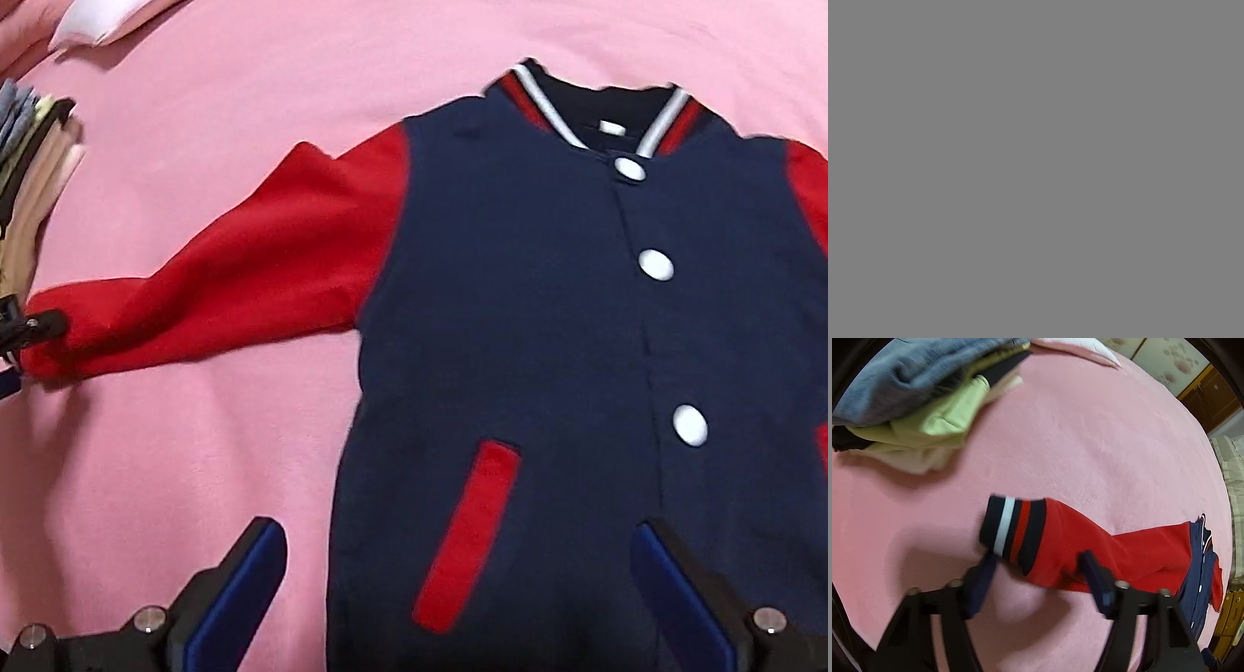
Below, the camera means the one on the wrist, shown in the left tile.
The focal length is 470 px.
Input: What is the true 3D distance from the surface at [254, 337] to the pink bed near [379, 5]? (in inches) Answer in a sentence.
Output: The real-world distance between the surface at [254, 337] and the pink bed near [379, 5] is approximately 13.7 inches.
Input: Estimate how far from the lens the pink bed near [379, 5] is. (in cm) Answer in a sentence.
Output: From the viewpoint of this photo, the pink bed near [379, 5] is 37.4 centimetres away.
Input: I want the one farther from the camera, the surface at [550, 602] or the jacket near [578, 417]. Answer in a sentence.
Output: Seen from the camera, of the surface at [550, 602] and the jacket near [578, 417] the further one is the jacket near [578, 417].
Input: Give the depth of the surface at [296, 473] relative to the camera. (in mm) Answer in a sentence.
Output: Looking through the camera, the surface at [296, 473] is about 221 millimetres away.
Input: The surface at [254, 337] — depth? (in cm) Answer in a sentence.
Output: Looking through the camera, the surface at [254, 337] is about 25.2 centimetres away.
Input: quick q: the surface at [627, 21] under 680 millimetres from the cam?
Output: yes
